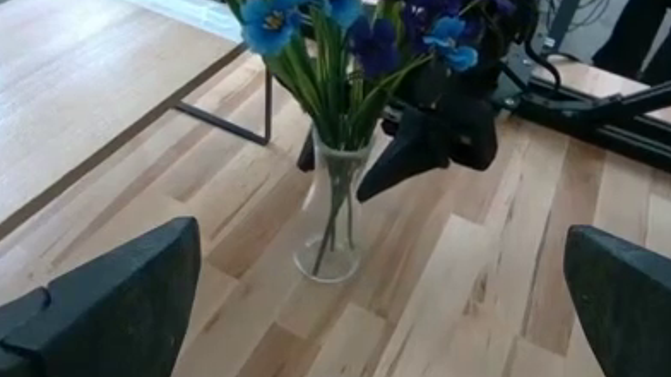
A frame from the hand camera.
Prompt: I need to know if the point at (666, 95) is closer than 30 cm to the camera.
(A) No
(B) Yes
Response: A

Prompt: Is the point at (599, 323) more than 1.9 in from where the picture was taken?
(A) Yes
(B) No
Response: A

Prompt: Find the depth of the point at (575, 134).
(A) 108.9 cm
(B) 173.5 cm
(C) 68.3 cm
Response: C

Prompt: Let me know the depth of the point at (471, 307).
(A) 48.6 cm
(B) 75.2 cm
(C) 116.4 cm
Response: A

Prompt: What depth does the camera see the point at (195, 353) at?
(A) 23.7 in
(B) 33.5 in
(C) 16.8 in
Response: C

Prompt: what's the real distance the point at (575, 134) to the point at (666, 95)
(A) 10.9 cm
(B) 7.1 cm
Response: A

